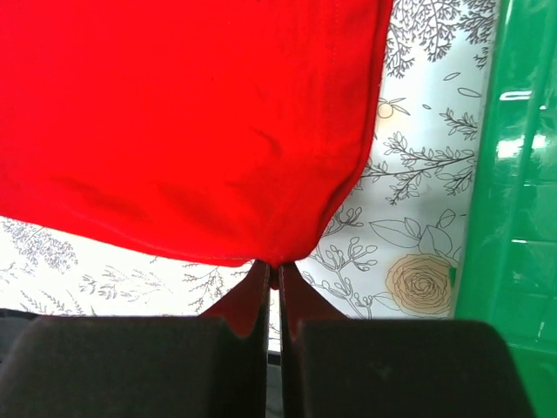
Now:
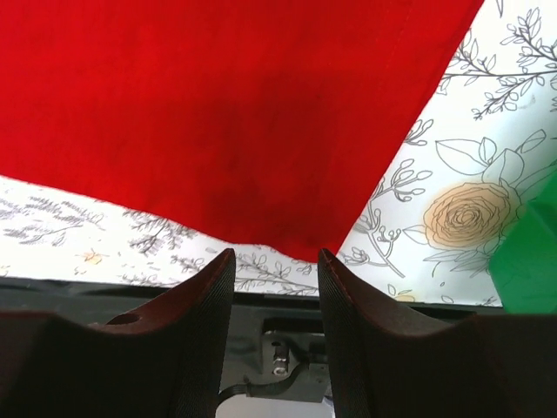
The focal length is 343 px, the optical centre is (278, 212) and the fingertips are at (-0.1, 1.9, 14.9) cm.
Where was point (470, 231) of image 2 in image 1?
[433, 298]
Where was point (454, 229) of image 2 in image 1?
[417, 296]
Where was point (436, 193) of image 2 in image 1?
[387, 264]
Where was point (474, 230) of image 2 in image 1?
[436, 297]
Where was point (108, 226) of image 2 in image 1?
[174, 291]
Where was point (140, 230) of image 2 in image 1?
[192, 292]
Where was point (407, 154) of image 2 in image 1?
[352, 233]
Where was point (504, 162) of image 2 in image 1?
[431, 236]
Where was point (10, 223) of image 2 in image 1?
[123, 287]
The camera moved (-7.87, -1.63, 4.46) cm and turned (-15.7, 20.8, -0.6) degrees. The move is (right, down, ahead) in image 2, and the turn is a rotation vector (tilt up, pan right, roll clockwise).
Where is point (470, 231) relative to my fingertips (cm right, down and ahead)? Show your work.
In image 1: (433, 298)
Lens distortion: small
Without the rotation = (433, 298) rotated by (15.7, -20.8, 0.6) degrees = (296, 199)
Parallax in x = 296 - 470 = -174 px
Pixels from centre = 296 - 278 = 18 px
Depth = (focal length * move right - pixels from centre * move ahead) / parallax = (343 * (-7.87) - 18 * 4.46) / (-174) = (-2699.41 - 80.28) / (-174) = -2779.69 / (-174) = 16.0 cm
Right of the camera = (x - centre x) * depth / focal length = (470 - 278) * 16.0 / 343 = 9.0 cm
Down from the camera = (y - centre y) * depth / focal length = (231 - 212) * 16.0 / 343 = 0.9 cm
From the fingertips = (right, down, depth) - fingertips = (9.0, 0.9, 16.0) - (-0.1, 1.9, 14.9) = (9.1, -1.0, 1.1) cm
Between the fingers? no
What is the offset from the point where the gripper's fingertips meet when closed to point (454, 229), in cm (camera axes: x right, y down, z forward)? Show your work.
In image 1: (417, 296)
Lens distortion: small
Without the rotation = (417, 296) rotated by (15.7, -20.8, 0.6) degrees = (283, 198)
Parallax in x = 283 - 454 = -171 px
Pixels from centre = 283 - 278 = 5 px
Depth = (focal length * move right - pixels from centre * move ahead) / parallax = (343 * (-7.87) - 5 * 4.46) / (-171) = (-2699.41 - 22.3) / (-171) = -2721.71 / (-171) = 15.9 cm
Right of the camera = (x - centre x) * depth / focal length = (454 - 278) * 15.9 / 343 = 8.2 cm
Down from the camera = (y - centre y) * depth / focal length = (229 - 212) * 15.9 / 343 = 0.8 cm
From the fingertips = (right, down, depth) - fingertips = (8.2, 0.8, 15.9) - (-0.1, 1.9, 14.9) = (8.3, -1.1, 1.0) cm
Between the fingers? no
